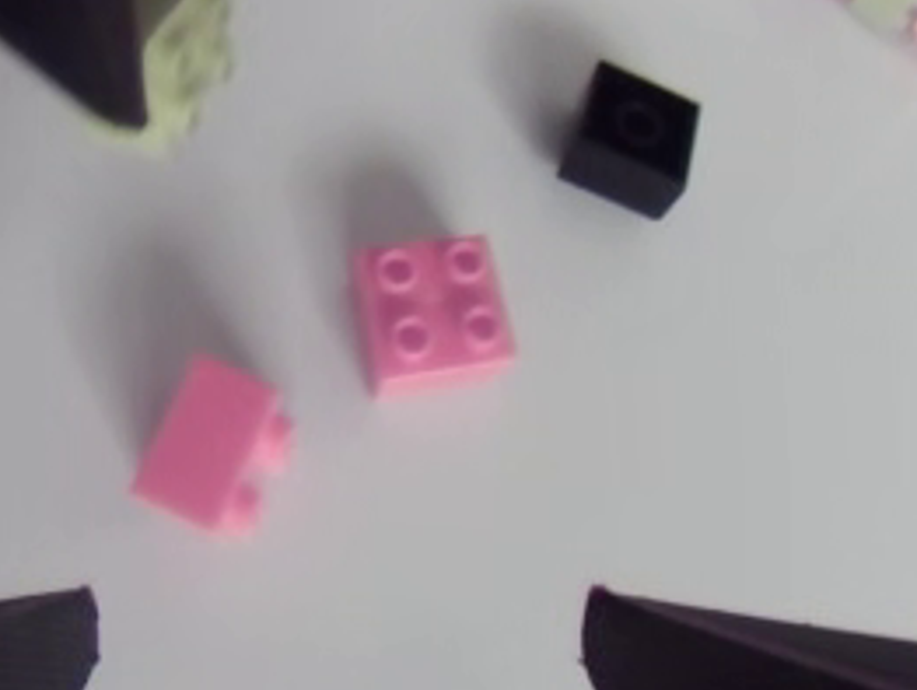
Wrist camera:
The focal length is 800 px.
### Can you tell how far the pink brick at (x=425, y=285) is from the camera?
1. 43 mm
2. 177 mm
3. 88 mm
2

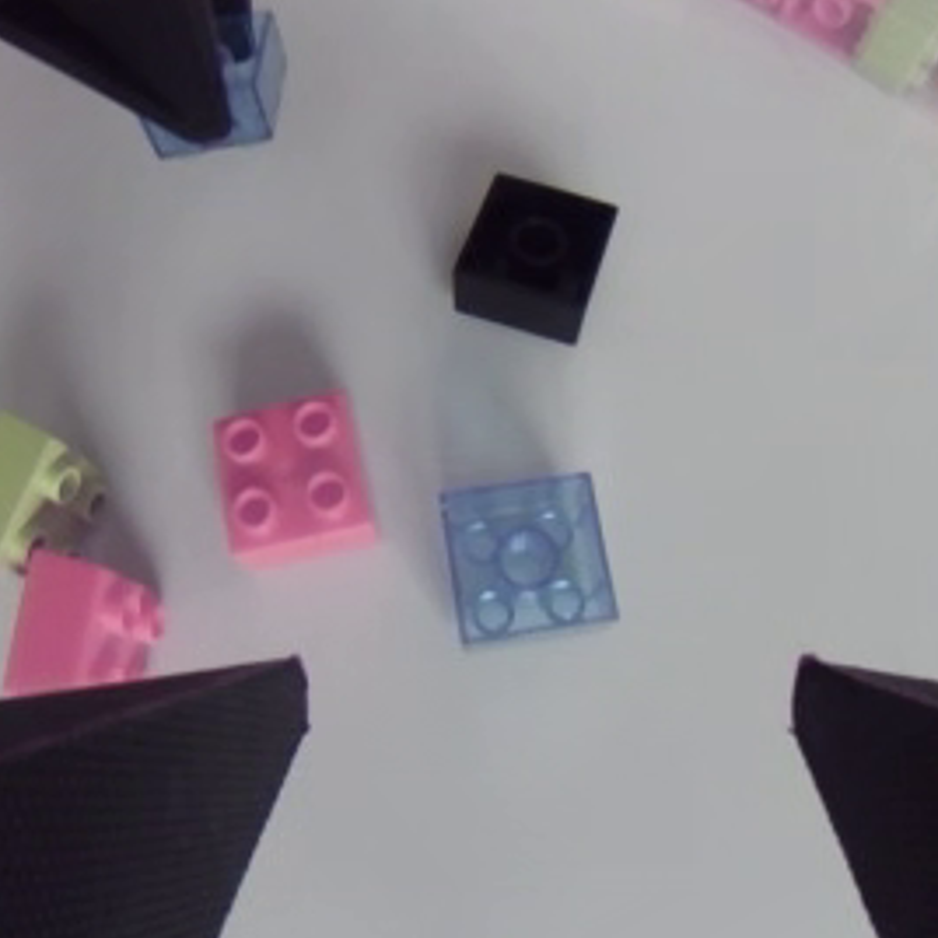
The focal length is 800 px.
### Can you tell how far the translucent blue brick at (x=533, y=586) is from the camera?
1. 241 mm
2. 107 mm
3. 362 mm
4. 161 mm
4

